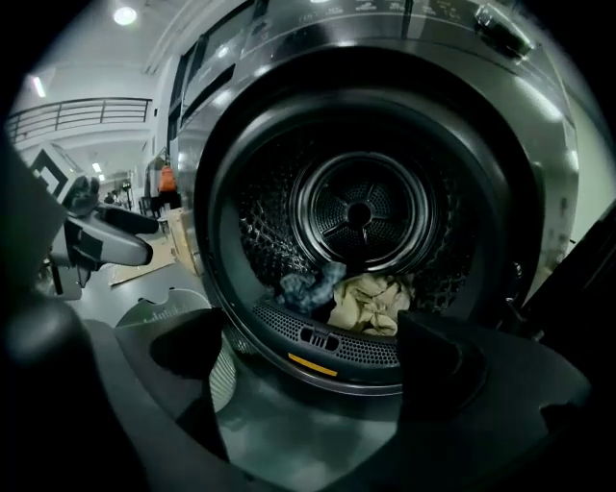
Input: At what distance from the camera does the spot at 395,314 appear? (Unit: metres) Just the number.
Output: 0.292
Input: Work out how far the drum seen at 361,212 is from the camera's viewpoint. (Unit: metres) Just the number. Don't guess: give absent if it isn't shown.
Output: 0.566
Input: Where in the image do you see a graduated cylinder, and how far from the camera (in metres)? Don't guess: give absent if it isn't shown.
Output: absent
Input: camera to the spot at 343,373 longer than camera to the spot at 223,293? Answer yes or no.
Output: No
